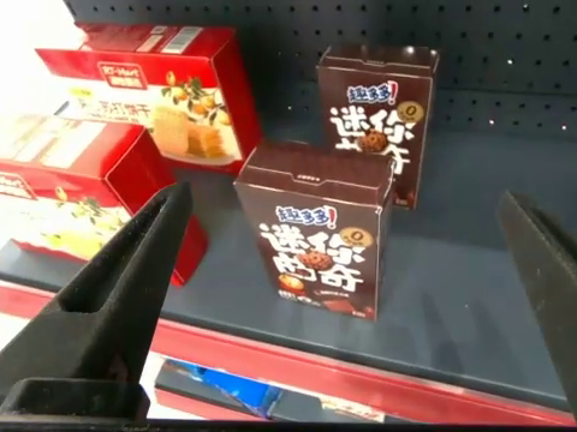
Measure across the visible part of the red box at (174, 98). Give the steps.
True size ~ 19.8 cm
Edge pixels: (70, 94), (252, 101)
Size in the image = sqrt((252 - 70)**2 + (101 - 94)**2) = 182 px
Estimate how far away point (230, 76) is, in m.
0.364
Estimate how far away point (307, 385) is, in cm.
33.6
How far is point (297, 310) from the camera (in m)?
0.345
